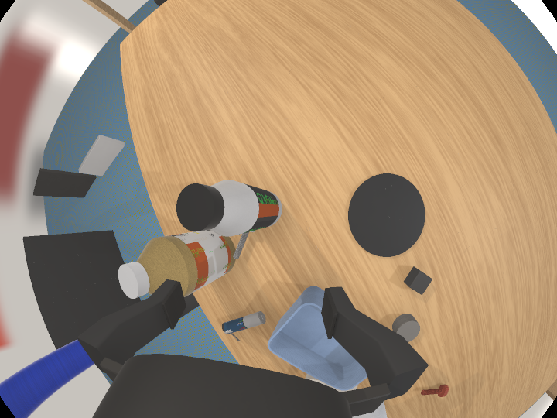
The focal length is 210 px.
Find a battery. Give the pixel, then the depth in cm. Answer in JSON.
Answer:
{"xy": [244, 323], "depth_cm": 24.9}

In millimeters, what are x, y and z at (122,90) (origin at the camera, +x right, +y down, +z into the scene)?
(-1743, -1319, 1611)

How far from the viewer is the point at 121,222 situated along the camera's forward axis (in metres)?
1.52

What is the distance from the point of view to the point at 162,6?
0.35m

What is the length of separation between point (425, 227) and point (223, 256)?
249 millimetres

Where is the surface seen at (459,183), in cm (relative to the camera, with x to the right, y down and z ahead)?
(23.6, -3.4, 20.0)

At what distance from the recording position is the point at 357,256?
9.20 inches

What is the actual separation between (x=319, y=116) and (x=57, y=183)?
2.52 m

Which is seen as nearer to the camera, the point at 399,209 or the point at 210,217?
the point at 210,217

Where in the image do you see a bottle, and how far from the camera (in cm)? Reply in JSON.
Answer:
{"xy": [229, 208], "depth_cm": 13.8}

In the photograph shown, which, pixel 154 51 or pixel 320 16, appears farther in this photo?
pixel 154 51

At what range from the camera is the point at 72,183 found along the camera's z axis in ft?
4.69

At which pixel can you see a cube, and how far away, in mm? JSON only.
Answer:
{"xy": [418, 280], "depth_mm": 194}

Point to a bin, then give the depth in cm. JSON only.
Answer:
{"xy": [313, 344], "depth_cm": 24.1}

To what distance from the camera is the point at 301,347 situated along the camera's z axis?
0.777 ft

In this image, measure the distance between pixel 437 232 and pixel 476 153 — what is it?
132 millimetres

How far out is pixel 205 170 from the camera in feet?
0.93

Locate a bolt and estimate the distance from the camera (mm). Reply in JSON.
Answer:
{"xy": [240, 244], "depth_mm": 256}

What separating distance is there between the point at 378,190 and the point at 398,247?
0.07 metres

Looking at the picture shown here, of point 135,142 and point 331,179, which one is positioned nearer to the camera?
point 331,179

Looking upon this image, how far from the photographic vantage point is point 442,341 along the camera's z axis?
197mm

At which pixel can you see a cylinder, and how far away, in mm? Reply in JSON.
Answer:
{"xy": [406, 327], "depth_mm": 195}

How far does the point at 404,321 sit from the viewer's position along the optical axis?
0.654ft
